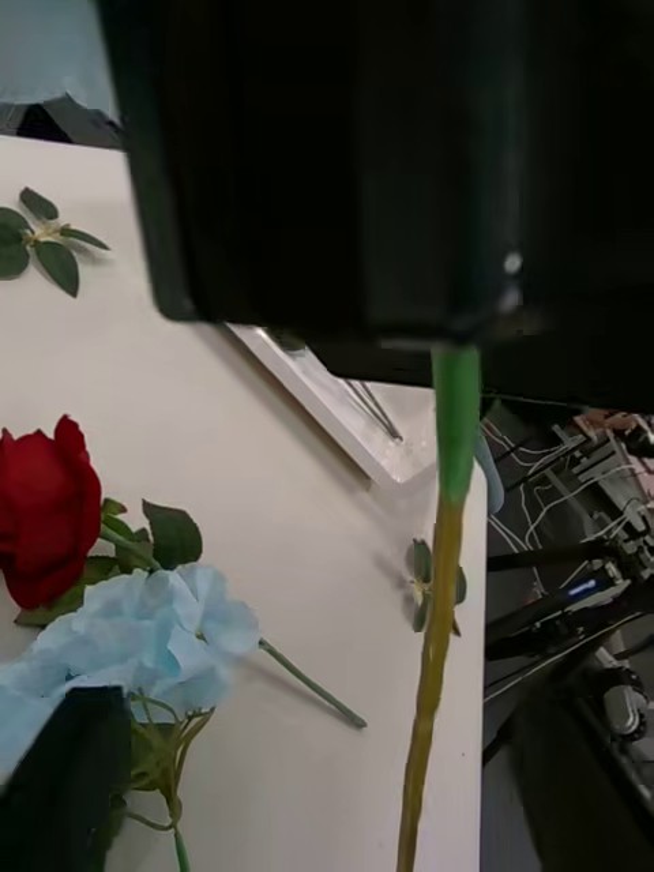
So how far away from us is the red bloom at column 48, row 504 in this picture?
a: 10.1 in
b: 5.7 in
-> a
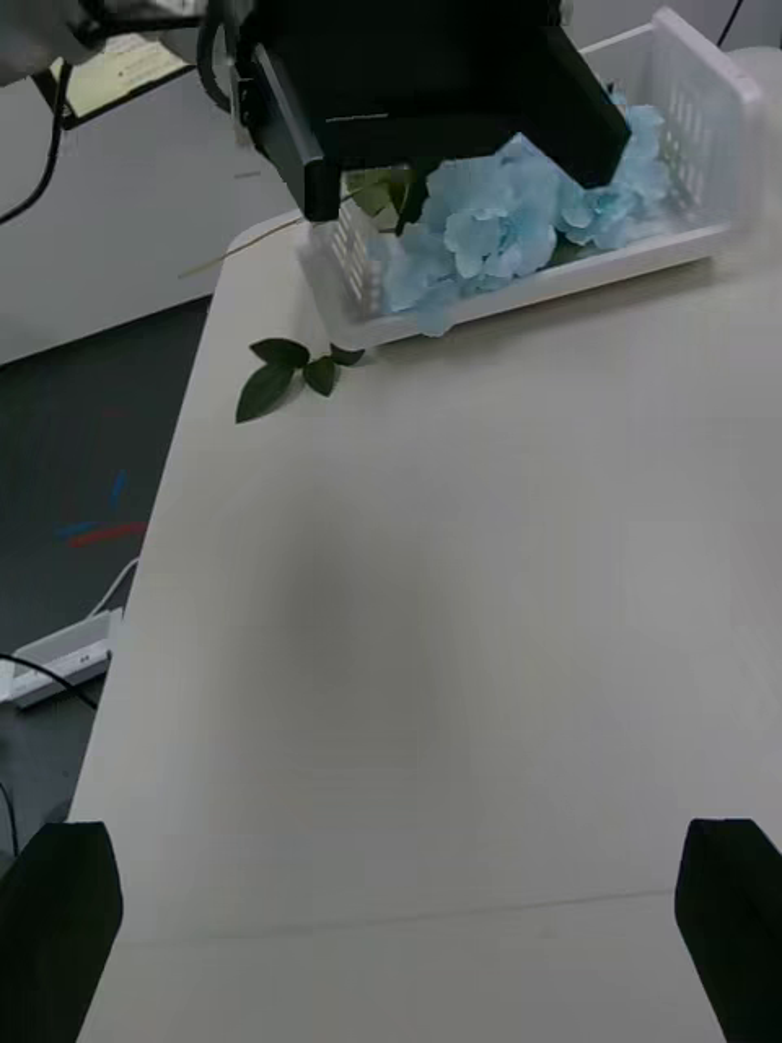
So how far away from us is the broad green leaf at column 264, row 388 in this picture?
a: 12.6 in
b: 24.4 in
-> b
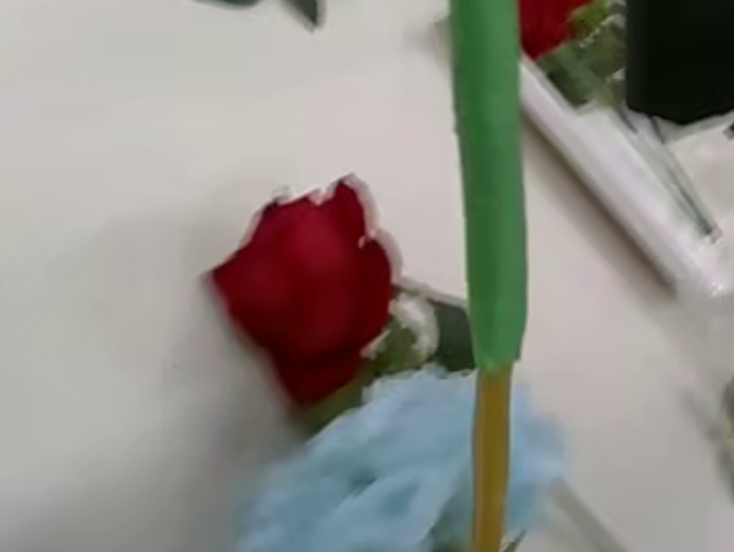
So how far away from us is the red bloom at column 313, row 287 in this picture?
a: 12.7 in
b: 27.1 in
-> a
